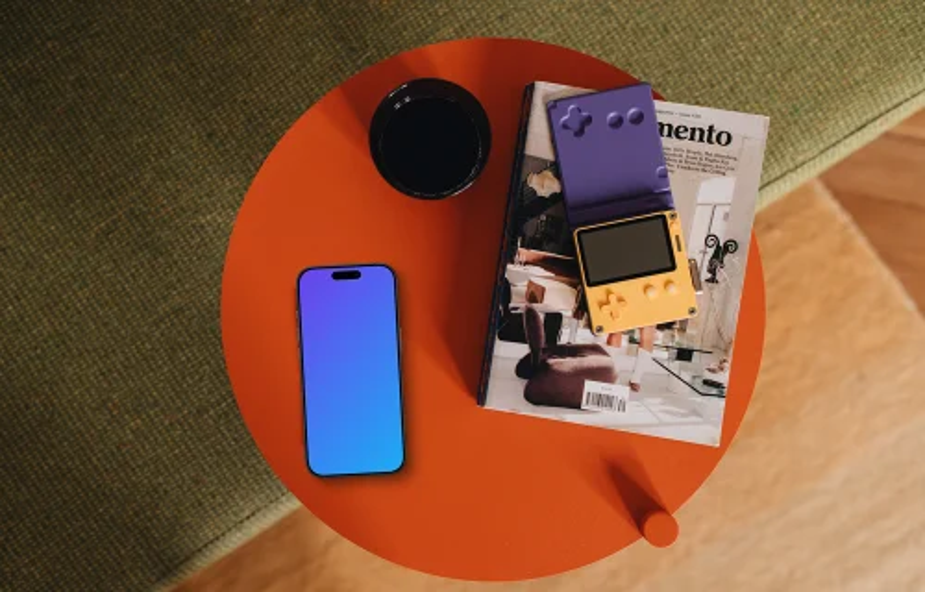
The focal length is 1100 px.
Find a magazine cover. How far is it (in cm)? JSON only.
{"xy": [642, 356], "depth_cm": 78.7}
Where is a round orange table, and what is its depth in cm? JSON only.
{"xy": [444, 317], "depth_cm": 81.8}
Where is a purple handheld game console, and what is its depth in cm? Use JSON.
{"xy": [622, 209], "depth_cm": 77.5}
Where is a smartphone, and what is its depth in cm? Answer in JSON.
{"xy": [350, 370], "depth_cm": 81.0}
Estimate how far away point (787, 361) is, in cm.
108.2
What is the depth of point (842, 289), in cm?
108.5
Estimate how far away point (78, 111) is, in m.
1.03
